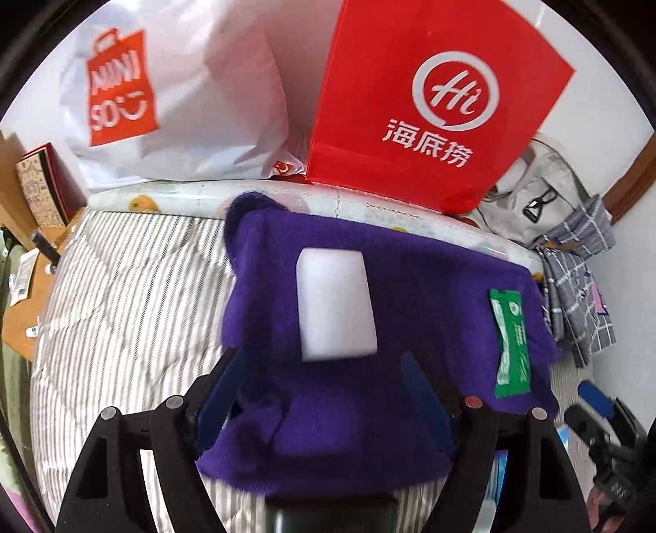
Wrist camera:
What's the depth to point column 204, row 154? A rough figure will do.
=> around 18 cm
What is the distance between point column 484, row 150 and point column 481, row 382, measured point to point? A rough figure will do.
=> around 24 cm
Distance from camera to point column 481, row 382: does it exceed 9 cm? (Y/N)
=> Y
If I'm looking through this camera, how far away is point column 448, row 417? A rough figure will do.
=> around 6 cm
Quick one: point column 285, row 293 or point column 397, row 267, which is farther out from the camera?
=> point column 397, row 267
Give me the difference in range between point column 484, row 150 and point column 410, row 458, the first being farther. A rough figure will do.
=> around 4 cm
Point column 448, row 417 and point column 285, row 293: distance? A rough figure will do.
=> around 15 cm
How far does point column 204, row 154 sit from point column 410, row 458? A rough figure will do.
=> around 30 cm
